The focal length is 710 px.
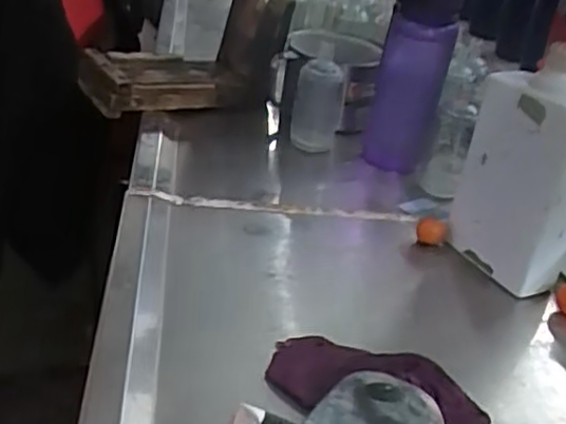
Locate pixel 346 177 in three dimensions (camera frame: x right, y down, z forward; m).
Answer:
(0.072, -0.039, 0.808)

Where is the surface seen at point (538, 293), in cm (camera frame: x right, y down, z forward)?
(22.7, 7.3, 63.1)

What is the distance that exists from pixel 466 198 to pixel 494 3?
0.609 m

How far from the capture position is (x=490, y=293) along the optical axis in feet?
2.066

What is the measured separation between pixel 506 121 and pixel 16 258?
1.197 meters

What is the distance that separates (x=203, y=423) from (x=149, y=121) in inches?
18.27

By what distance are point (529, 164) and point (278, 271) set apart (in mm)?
231

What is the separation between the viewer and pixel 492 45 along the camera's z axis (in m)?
1.263

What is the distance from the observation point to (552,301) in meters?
0.631

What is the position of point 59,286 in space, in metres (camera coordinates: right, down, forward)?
(-0.477, 0.159, 1.534)

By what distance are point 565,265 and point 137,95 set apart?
497mm

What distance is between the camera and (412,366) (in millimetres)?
485

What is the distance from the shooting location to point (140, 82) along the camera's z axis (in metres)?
0.838

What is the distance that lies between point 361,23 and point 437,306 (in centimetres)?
62.5

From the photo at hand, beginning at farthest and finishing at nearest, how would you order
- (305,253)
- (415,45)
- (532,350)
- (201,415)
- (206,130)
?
(206,130)
(415,45)
(305,253)
(532,350)
(201,415)

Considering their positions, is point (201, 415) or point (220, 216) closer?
point (201, 415)

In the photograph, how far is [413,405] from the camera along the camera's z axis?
447 millimetres

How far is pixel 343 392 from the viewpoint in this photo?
1.500 ft

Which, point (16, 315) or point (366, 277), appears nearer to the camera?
point (366, 277)

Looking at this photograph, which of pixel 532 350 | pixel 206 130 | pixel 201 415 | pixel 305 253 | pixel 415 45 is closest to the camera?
pixel 201 415

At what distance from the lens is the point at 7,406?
1191 millimetres

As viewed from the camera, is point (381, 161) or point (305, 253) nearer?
point (305, 253)

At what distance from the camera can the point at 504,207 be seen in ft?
2.061
